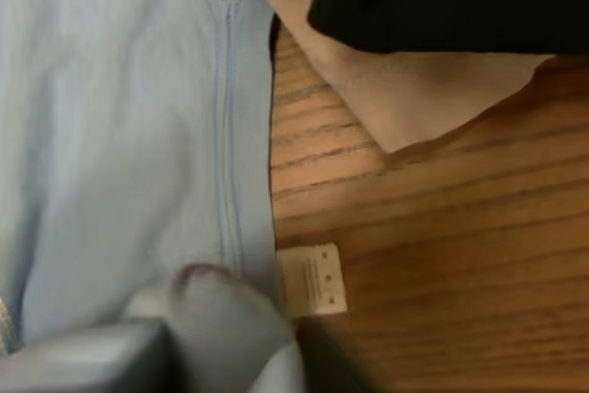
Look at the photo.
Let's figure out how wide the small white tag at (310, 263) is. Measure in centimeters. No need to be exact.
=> 2 centimeters
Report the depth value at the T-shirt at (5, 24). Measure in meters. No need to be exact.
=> 0.24 meters
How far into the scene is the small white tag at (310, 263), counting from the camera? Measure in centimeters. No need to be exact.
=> 20 centimeters
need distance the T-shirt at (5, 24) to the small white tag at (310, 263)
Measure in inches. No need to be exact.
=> 7 inches
